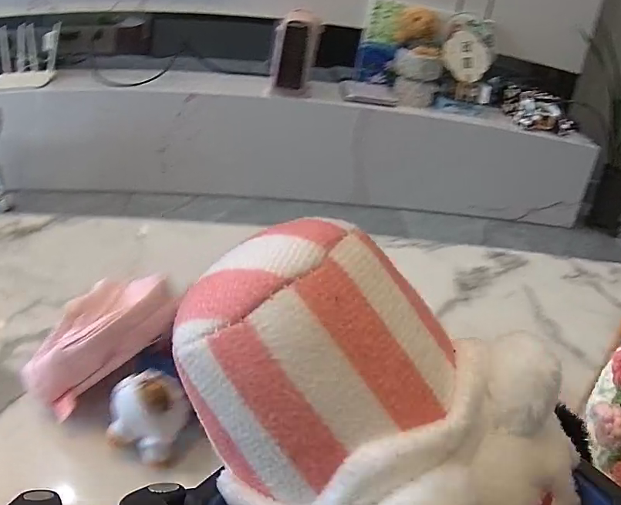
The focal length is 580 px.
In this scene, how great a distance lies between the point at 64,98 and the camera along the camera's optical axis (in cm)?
149.5

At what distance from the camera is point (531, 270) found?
0.65 m

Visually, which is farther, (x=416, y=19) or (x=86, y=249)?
(x=416, y=19)

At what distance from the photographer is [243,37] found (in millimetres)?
1740

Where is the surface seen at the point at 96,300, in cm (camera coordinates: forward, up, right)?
(37.1, -2.9, -14.6)

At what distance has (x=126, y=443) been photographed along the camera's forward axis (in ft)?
1.14

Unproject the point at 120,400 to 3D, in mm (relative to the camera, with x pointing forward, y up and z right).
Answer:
(331, -86, -118)

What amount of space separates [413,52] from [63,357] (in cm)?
151.1

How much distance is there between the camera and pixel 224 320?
3.96 inches

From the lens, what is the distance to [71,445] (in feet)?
1.18

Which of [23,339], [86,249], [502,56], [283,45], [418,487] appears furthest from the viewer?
[502,56]

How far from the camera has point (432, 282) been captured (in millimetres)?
598

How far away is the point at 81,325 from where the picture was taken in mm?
350

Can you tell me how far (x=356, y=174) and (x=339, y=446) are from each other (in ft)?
5.32

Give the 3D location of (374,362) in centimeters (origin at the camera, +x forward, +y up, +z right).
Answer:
(10.0, -1.9, 1.1)

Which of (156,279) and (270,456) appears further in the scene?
(156,279)

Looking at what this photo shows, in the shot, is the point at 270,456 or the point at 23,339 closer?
the point at 270,456

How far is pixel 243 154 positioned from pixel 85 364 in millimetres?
1328

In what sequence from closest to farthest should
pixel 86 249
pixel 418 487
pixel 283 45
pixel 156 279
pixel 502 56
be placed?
pixel 418 487 → pixel 156 279 → pixel 86 249 → pixel 283 45 → pixel 502 56

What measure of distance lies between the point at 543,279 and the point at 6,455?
0.58 meters

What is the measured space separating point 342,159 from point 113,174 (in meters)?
0.68

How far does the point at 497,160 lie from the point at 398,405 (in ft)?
5.63

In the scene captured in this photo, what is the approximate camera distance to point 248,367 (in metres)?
0.10
